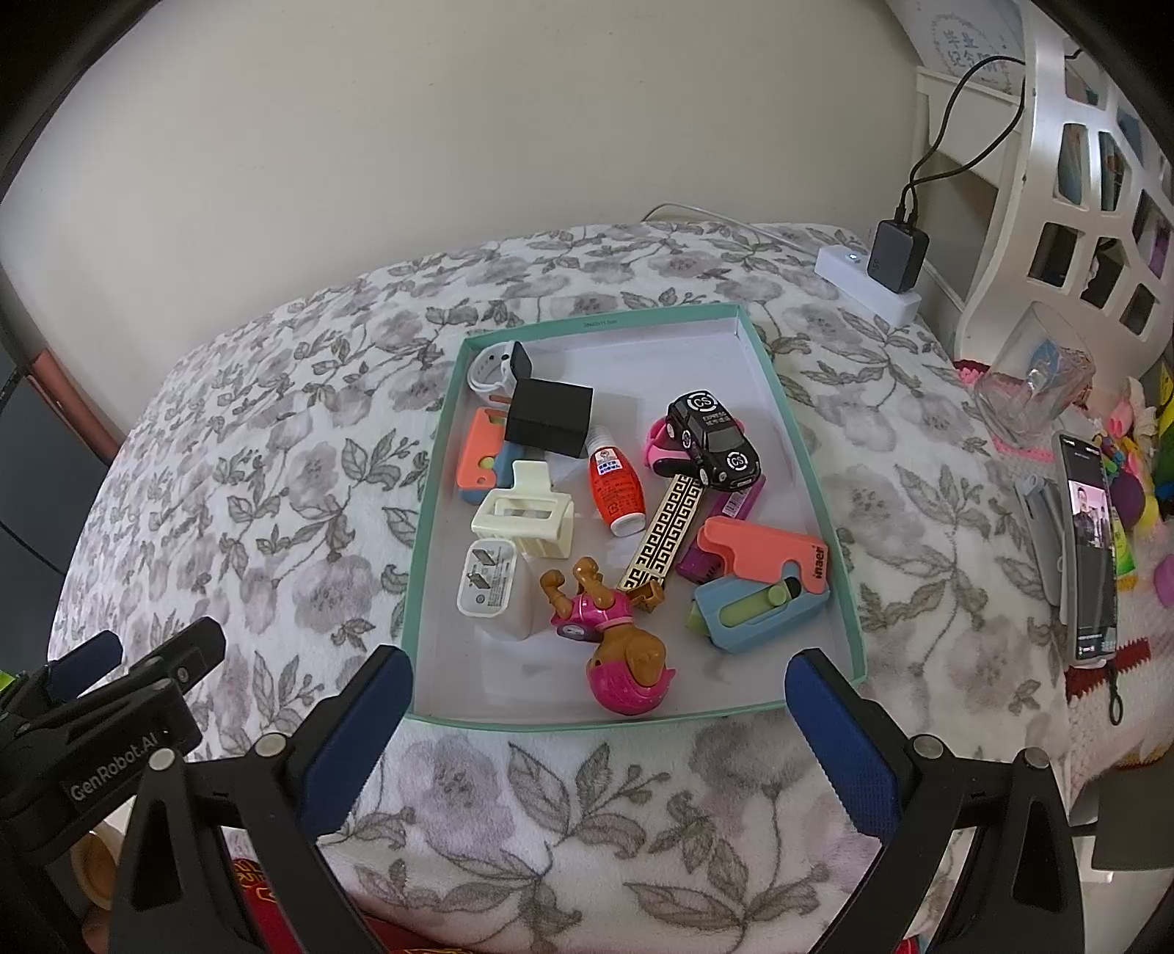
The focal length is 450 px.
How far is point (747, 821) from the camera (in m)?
0.17
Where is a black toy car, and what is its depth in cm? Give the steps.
Location: (698, 422)
Endpoints: (690, 459), (737, 425)
Size in the image = √((737 − 690)² + (459 − 425)²) = 58 px
Actual size ≈ 3.3 cm
Distance = focal length × actual size ÷ size in the image = 450 × 3.3 ÷ 58 = 25.6 cm
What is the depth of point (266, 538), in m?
0.31
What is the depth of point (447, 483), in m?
0.29
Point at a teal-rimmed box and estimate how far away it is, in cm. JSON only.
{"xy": [687, 312], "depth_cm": 33.5}
